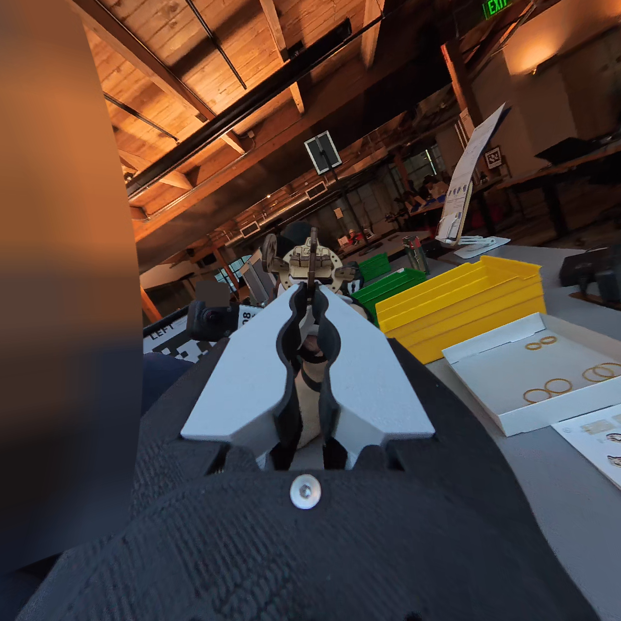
camera to point [601, 542] distance pls
I'd say 202 mm.
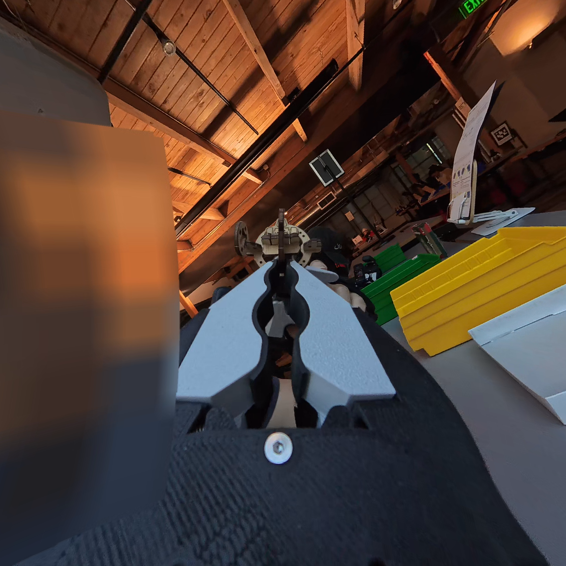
camera to point [317, 486] distance pls
I'd say 45 mm.
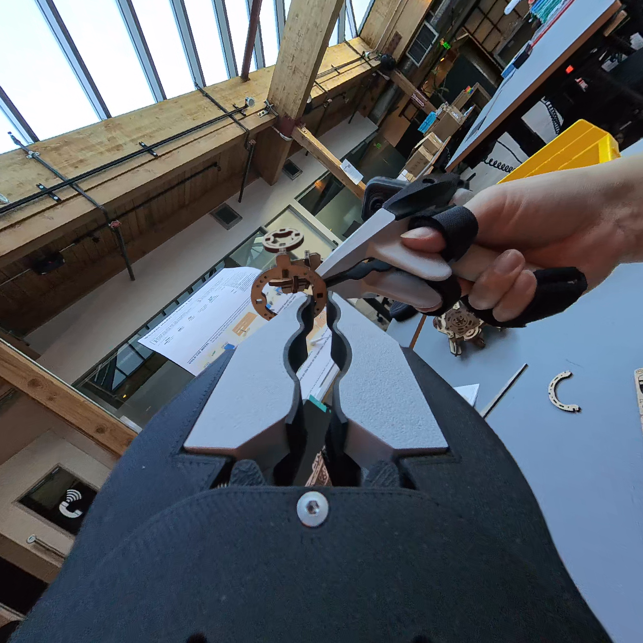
camera to point [360, 255] distance pls
I'd say 163 mm.
